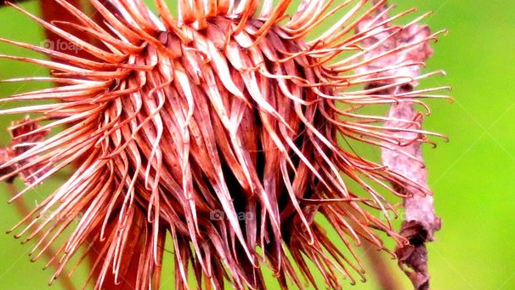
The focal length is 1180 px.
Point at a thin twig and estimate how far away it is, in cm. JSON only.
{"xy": [49, 248], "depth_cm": 10.0}
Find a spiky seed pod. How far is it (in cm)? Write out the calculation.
Pixel: (220, 125)
Edge pixels: (2, 176), (417, 74)
Size in pixels = sqrt((417 - 2)^2 + (176 - 74)^2) = 427 px
Actual size: about 2.7 cm
Depth = focal length * actual size / size in pixels = 1180 * 2.7 / 427 = 7.5 cm
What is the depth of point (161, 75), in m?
0.072
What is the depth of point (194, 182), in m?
0.072
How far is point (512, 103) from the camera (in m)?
0.102
